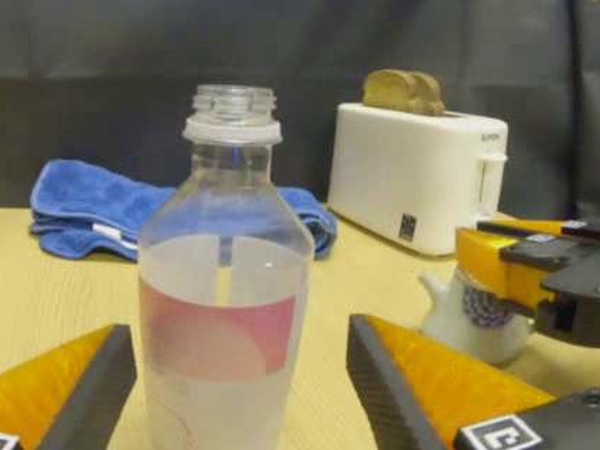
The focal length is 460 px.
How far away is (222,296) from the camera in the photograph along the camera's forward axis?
0.143 meters

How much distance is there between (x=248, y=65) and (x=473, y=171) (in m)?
0.312

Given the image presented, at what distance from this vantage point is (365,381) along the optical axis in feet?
0.454

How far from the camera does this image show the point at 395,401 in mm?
110

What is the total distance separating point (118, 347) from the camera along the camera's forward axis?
134mm

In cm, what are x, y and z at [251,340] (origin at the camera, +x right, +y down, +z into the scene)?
(-1.5, 4.6, 15.2)

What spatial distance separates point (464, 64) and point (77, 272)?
2.228ft

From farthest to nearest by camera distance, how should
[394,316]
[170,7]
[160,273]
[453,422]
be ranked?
[170,7] → [394,316] → [160,273] → [453,422]

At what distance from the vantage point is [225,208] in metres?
0.140

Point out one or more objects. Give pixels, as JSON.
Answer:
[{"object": "uncapped clear water bottle", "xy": [225, 293]}]

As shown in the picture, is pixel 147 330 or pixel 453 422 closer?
pixel 453 422

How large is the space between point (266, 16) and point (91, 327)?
1.489 feet

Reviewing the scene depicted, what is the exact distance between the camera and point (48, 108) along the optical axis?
1.493 ft

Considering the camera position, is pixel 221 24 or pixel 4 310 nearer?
pixel 4 310

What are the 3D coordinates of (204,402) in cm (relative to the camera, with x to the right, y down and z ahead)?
(-3.3, 8.0, 16.1)

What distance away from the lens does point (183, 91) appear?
50.8 centimetres

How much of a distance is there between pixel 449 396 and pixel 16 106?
0.539 m

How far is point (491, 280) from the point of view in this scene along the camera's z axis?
0.859ft
